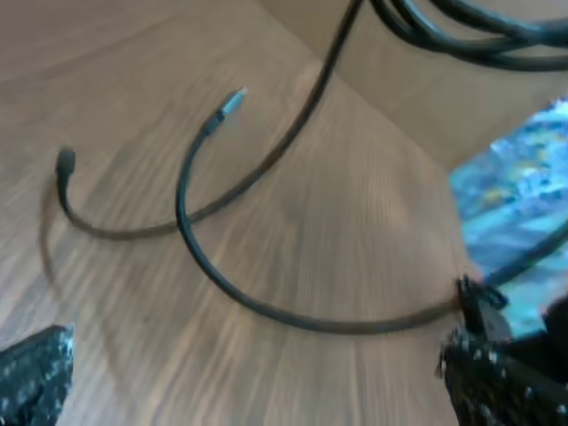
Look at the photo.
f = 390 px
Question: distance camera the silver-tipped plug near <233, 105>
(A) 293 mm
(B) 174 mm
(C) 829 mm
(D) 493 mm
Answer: D

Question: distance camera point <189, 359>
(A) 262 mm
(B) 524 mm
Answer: A

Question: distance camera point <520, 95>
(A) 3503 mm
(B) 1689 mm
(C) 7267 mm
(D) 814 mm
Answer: D

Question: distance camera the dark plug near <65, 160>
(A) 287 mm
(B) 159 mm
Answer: A

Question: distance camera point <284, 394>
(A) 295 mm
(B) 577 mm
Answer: A

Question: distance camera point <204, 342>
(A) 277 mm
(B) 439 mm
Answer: A

